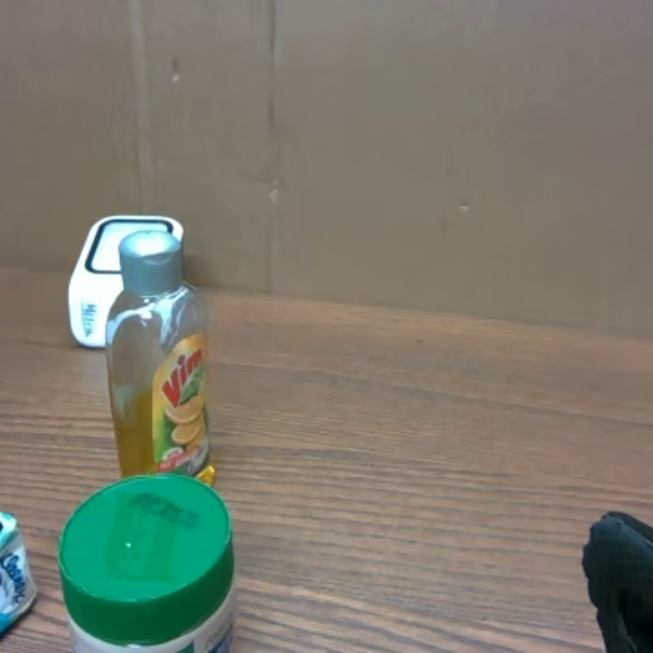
Query: Does the green-lidded jar located at 144,552 lie within pixel columns width / 2 to width?
Result: no
Query: For someone facing the lens head-on, which arm, left or right, could reach the bottle located at 156,320 without crossing their body?
Result: right
Query: If the screen darkens row by row starting at the top, which of the green-lidded jar located at 144,552 or the bottle located at 156,320 goes dark first?
Result: the bottle
